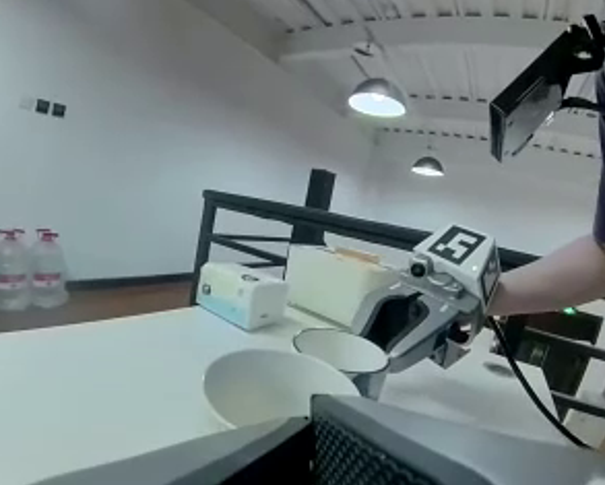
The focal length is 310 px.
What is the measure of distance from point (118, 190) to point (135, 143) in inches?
14.90

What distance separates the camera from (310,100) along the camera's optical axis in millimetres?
3562

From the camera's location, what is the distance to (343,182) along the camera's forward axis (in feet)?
14.841

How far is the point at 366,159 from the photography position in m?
4.895

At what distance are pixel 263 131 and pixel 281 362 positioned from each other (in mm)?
3181

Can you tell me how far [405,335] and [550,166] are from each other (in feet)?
16.589

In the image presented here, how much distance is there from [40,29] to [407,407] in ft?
8.437

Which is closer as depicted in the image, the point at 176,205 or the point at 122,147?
the point at 122,147

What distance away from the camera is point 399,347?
264mm

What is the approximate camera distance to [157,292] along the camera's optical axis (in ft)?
7.865

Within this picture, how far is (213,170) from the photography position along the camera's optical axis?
108.57 inches

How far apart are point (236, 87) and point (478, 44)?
206.3cm

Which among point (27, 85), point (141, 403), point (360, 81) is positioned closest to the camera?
point (141, 403)

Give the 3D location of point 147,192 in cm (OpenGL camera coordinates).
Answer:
(-122.4, 40.1, -231.4)

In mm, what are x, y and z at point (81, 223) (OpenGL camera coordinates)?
(-1569, 145, -1949)

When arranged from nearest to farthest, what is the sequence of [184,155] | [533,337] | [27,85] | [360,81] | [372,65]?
1. [533,337]
2. [27,85]
3. [184,155]
4. [372,65]
5. [360,81]

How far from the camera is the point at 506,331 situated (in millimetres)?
790

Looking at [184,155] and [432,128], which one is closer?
[184,155]

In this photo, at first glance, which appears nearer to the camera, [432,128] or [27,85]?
[27,85]

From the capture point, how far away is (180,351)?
1.170ft

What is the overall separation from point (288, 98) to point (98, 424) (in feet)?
11.565

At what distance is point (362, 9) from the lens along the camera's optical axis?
231.2 cm

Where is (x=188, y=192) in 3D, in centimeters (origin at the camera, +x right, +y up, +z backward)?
(-98.3, 43.6, -260.9)
